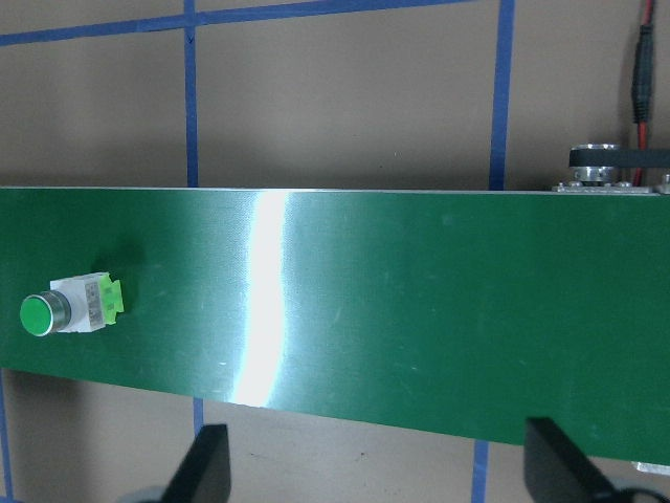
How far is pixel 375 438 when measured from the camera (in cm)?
39.9

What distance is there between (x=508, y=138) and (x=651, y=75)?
0.311ft

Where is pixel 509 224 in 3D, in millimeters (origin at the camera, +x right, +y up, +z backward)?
(100, 15, -285)

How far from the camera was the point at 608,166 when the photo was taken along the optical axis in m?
0.285

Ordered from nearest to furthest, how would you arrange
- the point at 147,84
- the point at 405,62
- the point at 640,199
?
the point at 640,199, the point at 405,62, the point at 147,84

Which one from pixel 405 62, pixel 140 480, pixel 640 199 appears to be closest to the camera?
pixel 640 199

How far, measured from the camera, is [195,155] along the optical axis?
16.06 inches

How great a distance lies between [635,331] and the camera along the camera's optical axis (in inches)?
10.81

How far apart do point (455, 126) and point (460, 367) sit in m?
0.169

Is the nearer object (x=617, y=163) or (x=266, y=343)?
(x=617, y=163)

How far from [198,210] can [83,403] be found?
27.7 cm

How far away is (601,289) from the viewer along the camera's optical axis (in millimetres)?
277

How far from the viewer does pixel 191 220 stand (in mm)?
341

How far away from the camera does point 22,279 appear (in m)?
0.385

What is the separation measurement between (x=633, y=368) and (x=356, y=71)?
0.269 metres

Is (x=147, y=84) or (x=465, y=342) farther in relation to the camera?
(x=147, y=84)

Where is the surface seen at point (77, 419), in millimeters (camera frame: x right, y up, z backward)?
(-262, -169, -484)

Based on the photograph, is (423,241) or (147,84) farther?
(147,84)

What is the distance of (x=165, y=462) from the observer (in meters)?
0.462

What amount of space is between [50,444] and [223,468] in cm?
47.0

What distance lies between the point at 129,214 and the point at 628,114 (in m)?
0.352

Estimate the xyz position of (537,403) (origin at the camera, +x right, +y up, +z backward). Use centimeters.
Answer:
(12.1, -9.3, -29.4)

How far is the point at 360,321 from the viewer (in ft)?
1.040
